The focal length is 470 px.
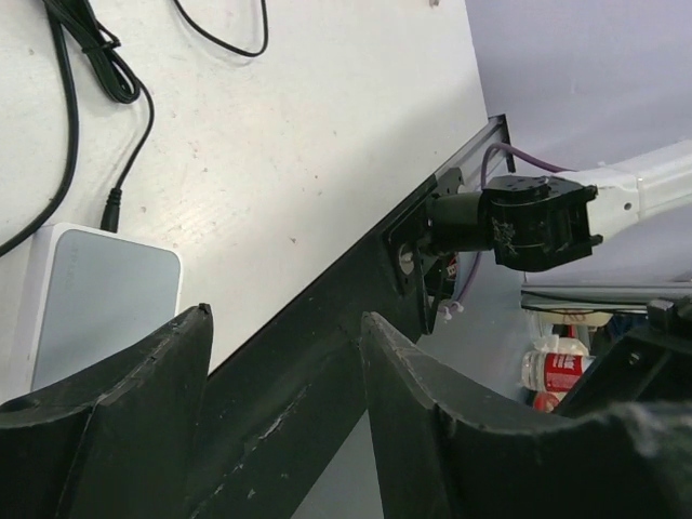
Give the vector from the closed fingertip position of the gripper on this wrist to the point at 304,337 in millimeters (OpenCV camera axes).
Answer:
(-12, 41, 206)

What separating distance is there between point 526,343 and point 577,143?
330 mm

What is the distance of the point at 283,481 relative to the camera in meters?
0.330

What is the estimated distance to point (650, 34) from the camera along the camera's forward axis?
1.978 ft

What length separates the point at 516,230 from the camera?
0.435 meters

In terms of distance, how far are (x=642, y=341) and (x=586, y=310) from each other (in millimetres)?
601

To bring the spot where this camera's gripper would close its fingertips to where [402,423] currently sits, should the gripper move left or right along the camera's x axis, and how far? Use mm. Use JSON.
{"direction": "right", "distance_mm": 30}

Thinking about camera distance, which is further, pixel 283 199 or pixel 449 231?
pixel 449 231

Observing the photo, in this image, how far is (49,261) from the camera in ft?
0.615

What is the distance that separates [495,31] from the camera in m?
0.677

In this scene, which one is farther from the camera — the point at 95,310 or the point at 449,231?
the point at 449,231

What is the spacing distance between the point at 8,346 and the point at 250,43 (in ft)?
0.786

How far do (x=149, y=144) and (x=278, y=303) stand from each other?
139 mm

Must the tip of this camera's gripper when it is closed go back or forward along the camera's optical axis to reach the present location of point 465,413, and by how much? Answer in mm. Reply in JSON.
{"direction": "back", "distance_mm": 77}

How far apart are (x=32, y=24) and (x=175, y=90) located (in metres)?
0.078

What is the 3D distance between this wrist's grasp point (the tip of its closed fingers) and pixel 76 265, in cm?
11.2

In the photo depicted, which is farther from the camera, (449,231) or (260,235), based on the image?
(449,231)

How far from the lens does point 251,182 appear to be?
31.4 centimetres

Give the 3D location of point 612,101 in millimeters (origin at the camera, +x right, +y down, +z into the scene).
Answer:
(351, -210, 656)

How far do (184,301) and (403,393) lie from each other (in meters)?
0.210

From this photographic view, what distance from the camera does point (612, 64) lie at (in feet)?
2.086

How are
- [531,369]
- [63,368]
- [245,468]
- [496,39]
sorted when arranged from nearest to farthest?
[63,368]
[245,468]
[496,39]
[531,369]

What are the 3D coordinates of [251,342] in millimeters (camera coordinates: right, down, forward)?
(-64, 56, 311)

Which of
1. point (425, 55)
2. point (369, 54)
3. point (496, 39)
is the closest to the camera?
point (369, 54)

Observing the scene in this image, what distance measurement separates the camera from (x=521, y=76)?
2.271ft

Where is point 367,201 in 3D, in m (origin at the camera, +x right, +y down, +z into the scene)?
(0.018, -0.052, 0.432)

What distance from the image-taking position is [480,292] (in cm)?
65.0
